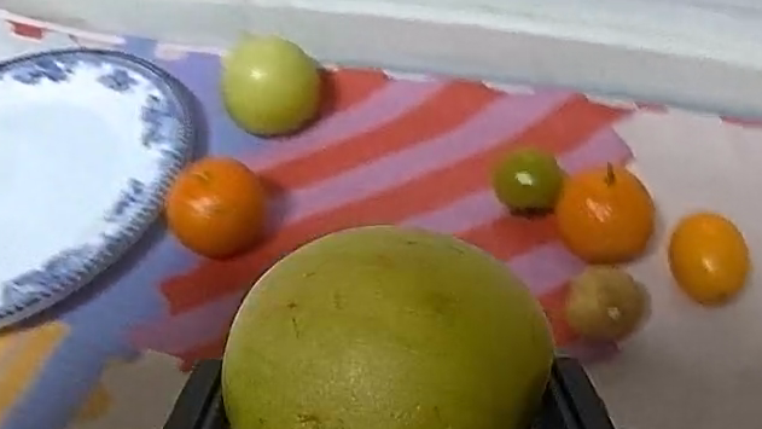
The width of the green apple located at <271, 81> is 0.048m.
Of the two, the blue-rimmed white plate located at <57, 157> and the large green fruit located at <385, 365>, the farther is the blue-rimmed white plate.
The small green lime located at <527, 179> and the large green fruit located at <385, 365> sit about 0.218m from each other.
